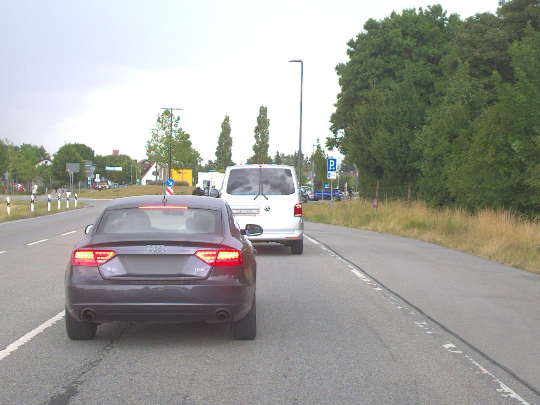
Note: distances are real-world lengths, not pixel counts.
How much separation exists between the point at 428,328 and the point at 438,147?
39.3 metres

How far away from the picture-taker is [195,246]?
405 inches

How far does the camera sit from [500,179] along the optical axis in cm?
3980

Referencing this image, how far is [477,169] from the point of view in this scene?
148ft

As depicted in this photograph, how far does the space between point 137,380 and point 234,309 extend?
1.40 metres

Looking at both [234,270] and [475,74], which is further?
[475,74]

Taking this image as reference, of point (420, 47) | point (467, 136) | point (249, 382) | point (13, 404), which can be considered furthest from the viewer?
point (420, 47)

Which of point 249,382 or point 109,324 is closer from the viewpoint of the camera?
point 249,382

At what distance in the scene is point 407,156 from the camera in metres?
59.5

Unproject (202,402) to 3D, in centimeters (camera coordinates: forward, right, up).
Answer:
(807, -47, -139)

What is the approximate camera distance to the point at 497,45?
5877cm

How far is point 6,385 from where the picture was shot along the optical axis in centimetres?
883

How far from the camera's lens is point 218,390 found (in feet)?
27.9

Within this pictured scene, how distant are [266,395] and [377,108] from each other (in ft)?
190

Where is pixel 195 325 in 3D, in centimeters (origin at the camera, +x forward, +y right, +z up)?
(1025, -66, -108)

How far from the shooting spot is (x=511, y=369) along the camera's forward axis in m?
9.72

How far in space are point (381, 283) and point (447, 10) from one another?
63.3 metres

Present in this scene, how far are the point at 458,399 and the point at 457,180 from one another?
1530 inches

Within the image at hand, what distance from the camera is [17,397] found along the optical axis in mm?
8347

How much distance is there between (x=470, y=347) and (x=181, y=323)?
286cm

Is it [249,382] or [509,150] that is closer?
[249,382]

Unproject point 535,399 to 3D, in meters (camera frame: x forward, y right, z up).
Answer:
(8.42, 1.93, -1.42)

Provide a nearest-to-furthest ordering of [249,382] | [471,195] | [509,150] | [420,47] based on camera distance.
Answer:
[249,382], [509,150], [471,195], [420,47]
